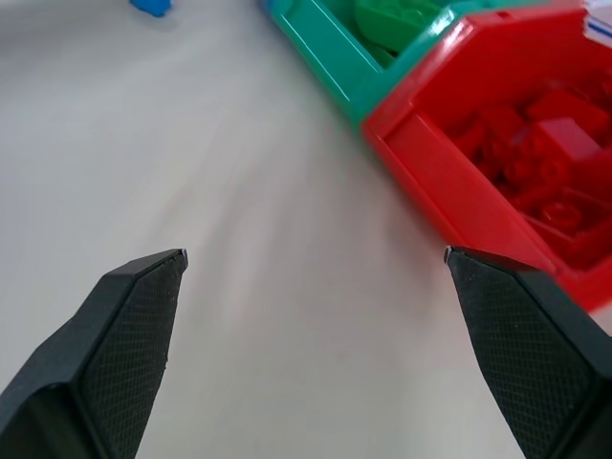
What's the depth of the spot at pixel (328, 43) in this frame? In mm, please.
It's roughly 201 mm from the lens.
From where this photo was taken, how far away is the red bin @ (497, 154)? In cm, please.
It's roughly 18.2 cm from the lens.
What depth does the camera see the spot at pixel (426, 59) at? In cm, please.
The spot at pixel (426, 59) sits about 16.4 cm away.
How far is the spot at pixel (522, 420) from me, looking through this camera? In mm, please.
That's 69 mm.
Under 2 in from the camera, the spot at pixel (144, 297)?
Nope.
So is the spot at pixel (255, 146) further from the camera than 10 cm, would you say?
Yep.
